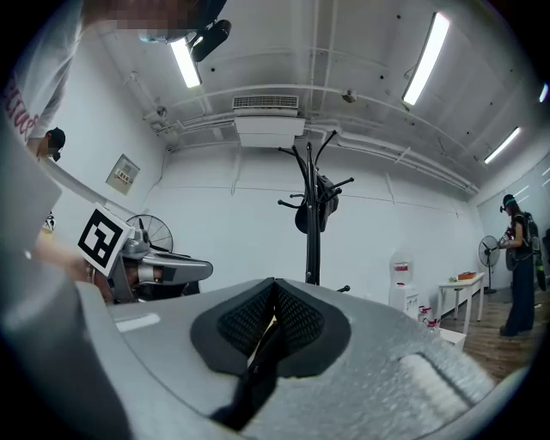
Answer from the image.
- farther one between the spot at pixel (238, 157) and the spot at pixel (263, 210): spot at pixel (238, 157)
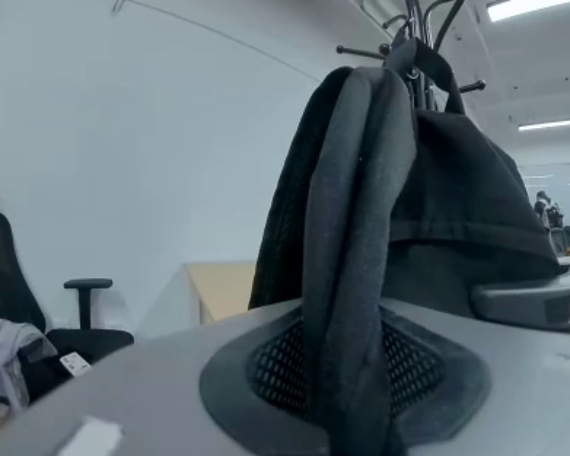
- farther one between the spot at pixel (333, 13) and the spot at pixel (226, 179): spot at pixel (333, 13)
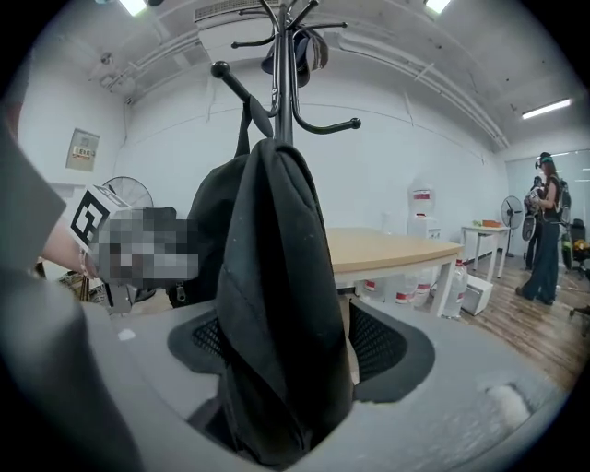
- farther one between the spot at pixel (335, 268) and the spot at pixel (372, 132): spot at pixel (372, 132)
